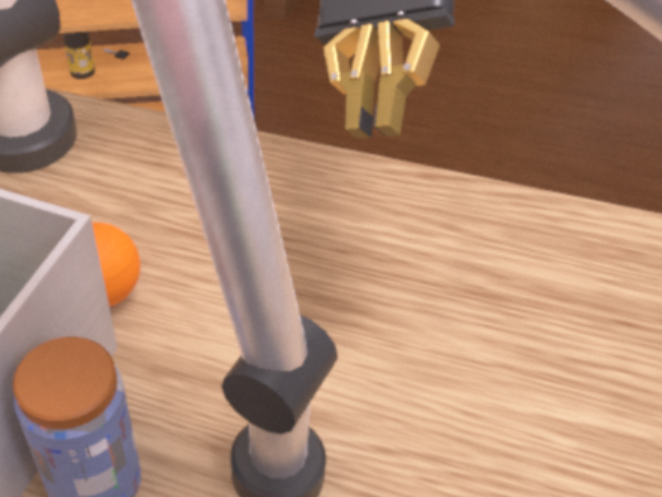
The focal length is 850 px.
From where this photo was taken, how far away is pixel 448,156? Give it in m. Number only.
2.14

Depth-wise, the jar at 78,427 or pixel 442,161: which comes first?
jar at 78,427

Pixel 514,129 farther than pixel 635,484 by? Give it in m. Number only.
1.51

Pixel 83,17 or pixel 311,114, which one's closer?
pixel 83,17

